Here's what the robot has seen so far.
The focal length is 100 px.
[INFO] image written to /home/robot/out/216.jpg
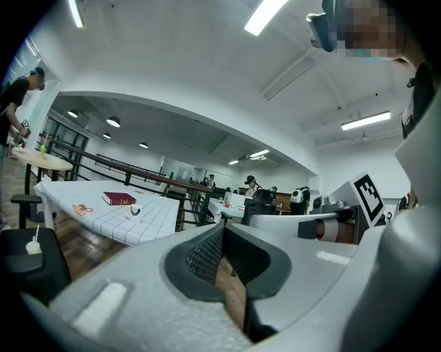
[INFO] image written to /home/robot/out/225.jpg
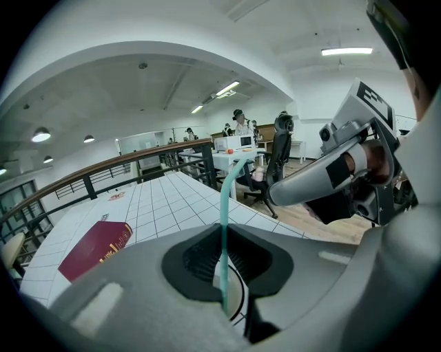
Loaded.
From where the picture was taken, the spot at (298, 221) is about 3.7 ft away.
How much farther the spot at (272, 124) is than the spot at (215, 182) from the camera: 7.5 ft.
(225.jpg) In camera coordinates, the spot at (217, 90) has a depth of 12.9 ft.
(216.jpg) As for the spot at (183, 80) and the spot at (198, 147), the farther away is the spot at (198, 147).
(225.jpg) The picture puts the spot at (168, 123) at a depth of 16.6 ft.
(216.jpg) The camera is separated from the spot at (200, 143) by 18.2 ft.
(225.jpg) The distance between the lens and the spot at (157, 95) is 11.4 ft.
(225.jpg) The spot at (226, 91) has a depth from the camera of 10.8 ft.
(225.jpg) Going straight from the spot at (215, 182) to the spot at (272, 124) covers 12.2 ft.
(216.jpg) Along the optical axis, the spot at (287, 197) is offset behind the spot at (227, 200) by 5.9 ft.
